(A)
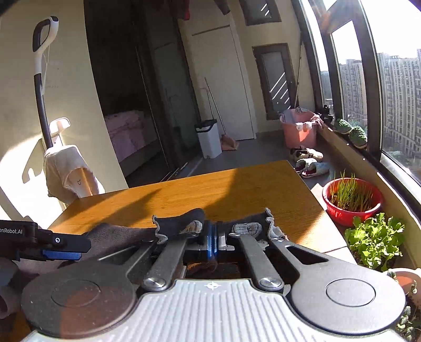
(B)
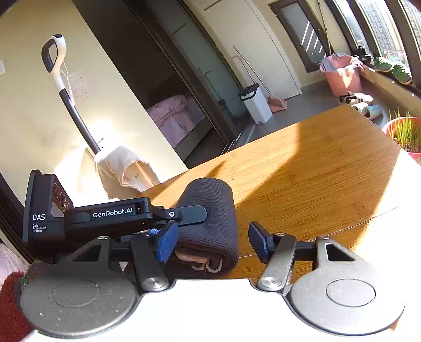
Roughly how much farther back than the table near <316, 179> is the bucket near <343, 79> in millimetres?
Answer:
around 1061mm
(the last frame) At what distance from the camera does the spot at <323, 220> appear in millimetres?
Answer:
around 173mm
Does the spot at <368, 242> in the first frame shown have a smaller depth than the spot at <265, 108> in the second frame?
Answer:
yes
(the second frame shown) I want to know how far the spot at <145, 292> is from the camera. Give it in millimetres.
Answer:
around 52mm
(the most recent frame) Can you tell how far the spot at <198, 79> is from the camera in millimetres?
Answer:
around 1574mm
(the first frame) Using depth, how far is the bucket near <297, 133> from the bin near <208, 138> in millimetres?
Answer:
around 911mm
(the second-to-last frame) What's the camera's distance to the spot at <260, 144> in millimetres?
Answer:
around 2226mm
